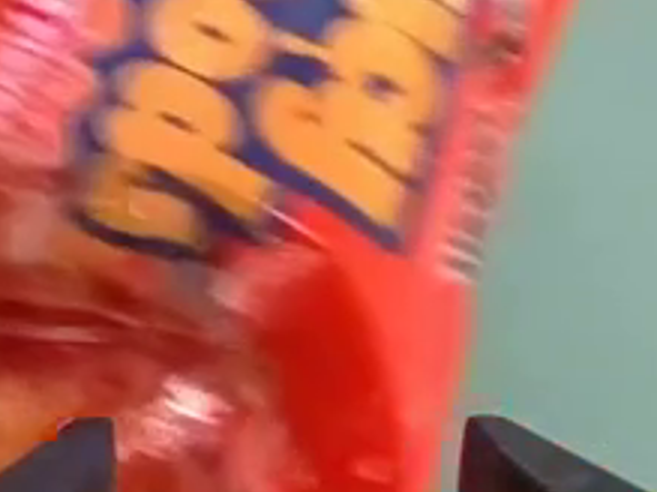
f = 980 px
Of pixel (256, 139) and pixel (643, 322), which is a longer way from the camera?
Pixel (643, 322)
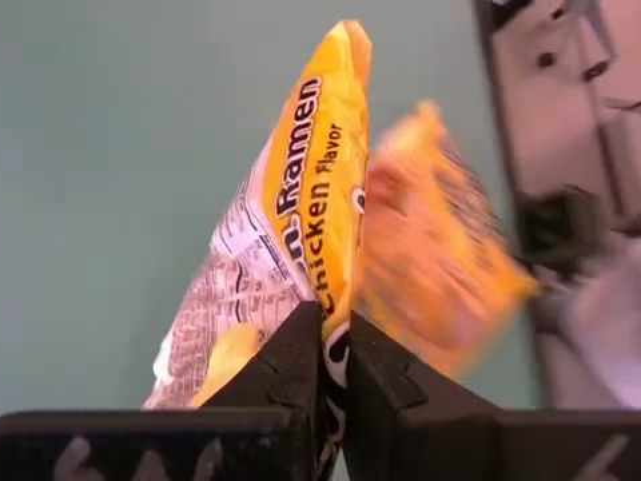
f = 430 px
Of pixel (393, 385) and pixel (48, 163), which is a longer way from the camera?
Pixel (48, 163)
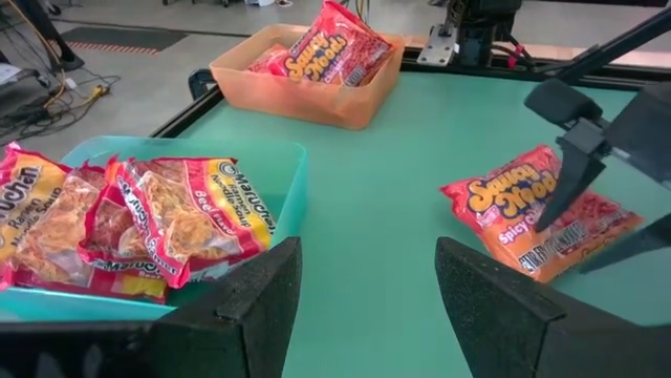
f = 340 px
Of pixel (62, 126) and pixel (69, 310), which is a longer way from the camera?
Pixel (62, 126)
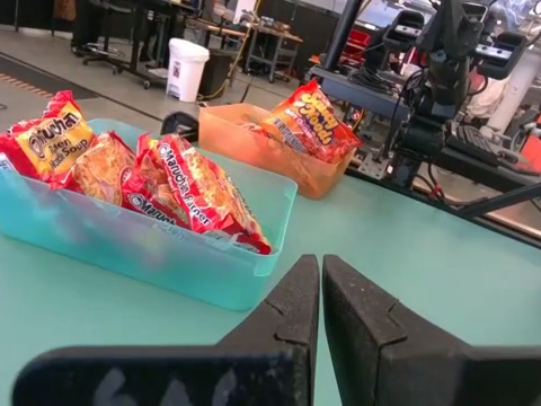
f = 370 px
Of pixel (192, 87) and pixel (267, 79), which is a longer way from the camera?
Pixel (267, 79)
